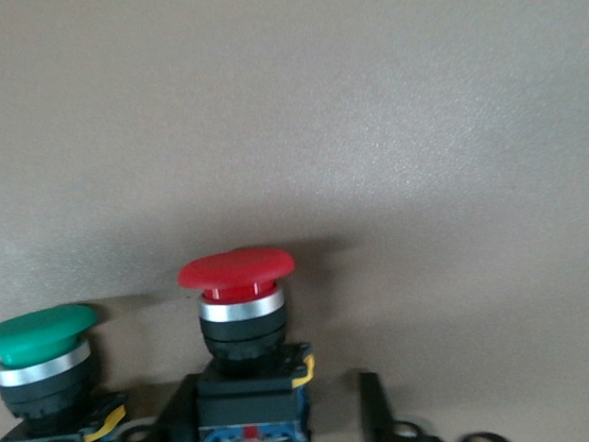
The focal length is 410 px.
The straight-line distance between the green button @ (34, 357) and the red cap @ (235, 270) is 7.8cm.
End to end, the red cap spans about 3.7cm.
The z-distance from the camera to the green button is 14.1cm.
